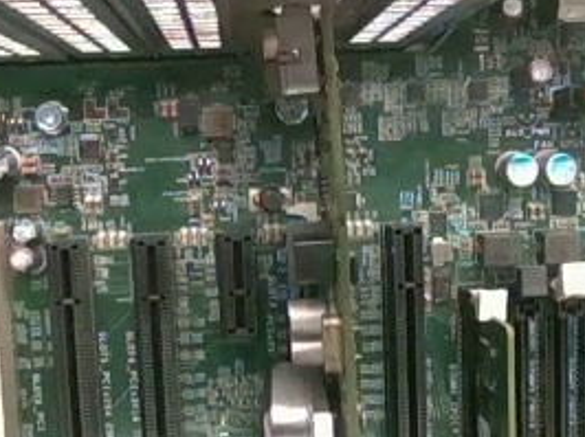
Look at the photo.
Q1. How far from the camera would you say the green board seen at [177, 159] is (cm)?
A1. The distance between the lens and the green board seen at [177, 159] is 21.2 cm.

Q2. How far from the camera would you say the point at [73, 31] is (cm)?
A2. The distance between the lens and the point at [73, 31] is 16.3 cm.

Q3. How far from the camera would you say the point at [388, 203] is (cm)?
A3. The distance between the lens and the point at [388, 203] is 21.6 cm.

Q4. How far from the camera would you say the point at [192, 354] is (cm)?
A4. The distance between the lens and the point at [192, 354] is 21.6 cm.

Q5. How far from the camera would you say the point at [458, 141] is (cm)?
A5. The distance between the lens and the point at [458, 141] is 21.6 cm.

